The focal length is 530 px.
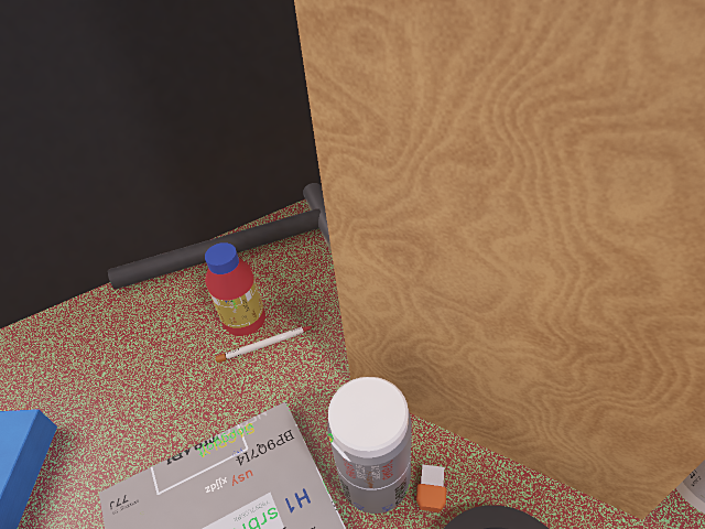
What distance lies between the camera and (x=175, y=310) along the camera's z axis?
60.0cm

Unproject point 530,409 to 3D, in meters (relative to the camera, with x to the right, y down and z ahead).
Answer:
(0.132, 0.108, 0.388)

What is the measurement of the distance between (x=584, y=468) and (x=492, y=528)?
0.279 feet

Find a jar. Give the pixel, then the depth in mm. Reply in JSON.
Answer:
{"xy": [371, 443], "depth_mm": 347}

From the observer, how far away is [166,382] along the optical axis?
53.6 centimetres

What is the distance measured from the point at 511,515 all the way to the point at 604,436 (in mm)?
98

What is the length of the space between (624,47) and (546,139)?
0.162 feet

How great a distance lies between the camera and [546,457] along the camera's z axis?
424 mm

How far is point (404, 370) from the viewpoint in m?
0.443

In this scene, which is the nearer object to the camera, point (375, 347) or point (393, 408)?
point (393, 408)

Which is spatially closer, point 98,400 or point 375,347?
point 375,347

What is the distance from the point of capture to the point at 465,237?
0.302 metres

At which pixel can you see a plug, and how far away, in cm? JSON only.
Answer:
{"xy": [432, 489], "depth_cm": 43.1}

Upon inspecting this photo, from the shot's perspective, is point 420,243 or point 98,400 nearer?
point 420,243

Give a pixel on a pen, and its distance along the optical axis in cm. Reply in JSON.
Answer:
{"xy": [262, 344], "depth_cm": 55.1}

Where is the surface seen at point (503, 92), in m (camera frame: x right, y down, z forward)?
(0.066, -0.076, 0.230)

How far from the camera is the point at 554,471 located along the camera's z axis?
1.419 feet

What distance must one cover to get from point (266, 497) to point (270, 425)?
0.206 ft

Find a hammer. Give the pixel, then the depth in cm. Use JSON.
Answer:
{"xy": [238, 239], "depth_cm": 63.7}

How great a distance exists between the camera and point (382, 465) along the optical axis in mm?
361

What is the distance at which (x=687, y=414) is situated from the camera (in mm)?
309
